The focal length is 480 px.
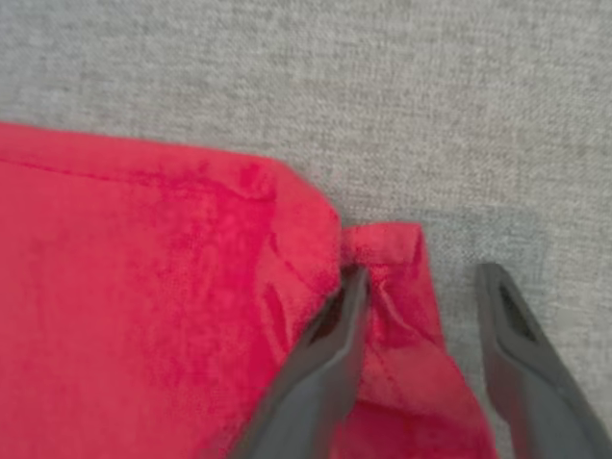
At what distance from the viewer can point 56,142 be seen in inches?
4.66

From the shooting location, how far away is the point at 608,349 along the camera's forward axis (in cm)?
9.3

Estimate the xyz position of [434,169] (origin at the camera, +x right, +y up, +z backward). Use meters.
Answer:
(0.028, 0.013, -0.101)

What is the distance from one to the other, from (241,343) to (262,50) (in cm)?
6.4

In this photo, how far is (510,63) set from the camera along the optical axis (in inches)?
3.88

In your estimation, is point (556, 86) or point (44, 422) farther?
point (44, 422)

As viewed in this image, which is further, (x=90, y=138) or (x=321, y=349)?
(x=90, y=138)

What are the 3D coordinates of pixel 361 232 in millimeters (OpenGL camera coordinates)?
(12, -1, -104)

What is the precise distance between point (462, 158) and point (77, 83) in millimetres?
87

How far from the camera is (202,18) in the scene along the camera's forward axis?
11.2 cm

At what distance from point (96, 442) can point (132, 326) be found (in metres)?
0.028

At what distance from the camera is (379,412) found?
101 millimetres

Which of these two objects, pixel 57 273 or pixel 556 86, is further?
pixel 57 273

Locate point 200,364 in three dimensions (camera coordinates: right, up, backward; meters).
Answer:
(-0.023, -0.030, -0.110)

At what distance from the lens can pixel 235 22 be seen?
4.34 inches

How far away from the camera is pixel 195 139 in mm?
111

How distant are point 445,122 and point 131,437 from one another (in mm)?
99

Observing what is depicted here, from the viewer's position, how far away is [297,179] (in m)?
0.107

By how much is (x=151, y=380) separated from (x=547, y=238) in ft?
0.305

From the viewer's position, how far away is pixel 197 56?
0.365 ft

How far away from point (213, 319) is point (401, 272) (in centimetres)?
4.3
